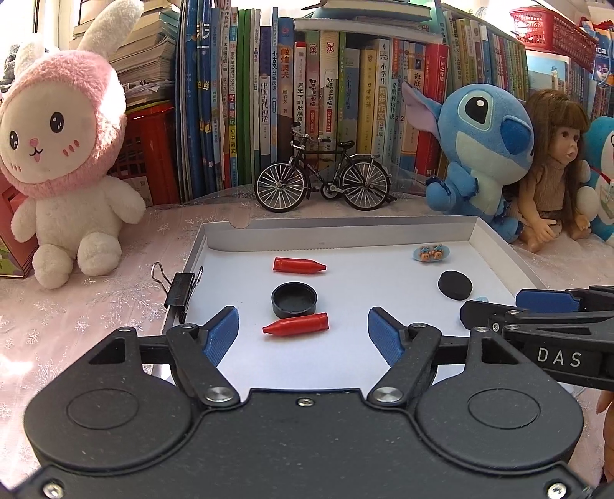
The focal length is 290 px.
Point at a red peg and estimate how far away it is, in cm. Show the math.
Location: (314, 323)
Edges: (263, 331), (328, 321)
Span in the image = sqrt((328 - 263)^2 + (331 - 321)^2) = 66 px
Real span: about 4.5 cm
Distance = focal length * real span / span in the image = 290 * 4.5 / 66 = 19.8 cm
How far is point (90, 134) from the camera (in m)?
0.190
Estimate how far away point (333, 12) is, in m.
0.273
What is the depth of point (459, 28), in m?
0.313
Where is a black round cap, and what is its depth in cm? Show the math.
Location: (292, 298)
Edges: (272, 302), (316, 296)
Span in the image = sqrt((316 - 272)^2 + (302 - 296)^2) = 44 px
Real span: about 3.4 cm
Distance = focal length * real span / span in the image = 290 * 3.4 / 44 = 22.4 cm
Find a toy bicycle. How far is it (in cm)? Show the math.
Location: (282, 186)
Edges: (265, 167), (382, 165)
Span in the image = sqrt((382 - 265)^2 + (167 - 165)^2) = 117 px
Real span: about 15.6 cm
Distance = focal length * real span / span in the image = 290 * 15.6 / 117 = 38.7 cm
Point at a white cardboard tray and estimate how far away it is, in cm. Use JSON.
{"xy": [372, 269], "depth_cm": 25.7}
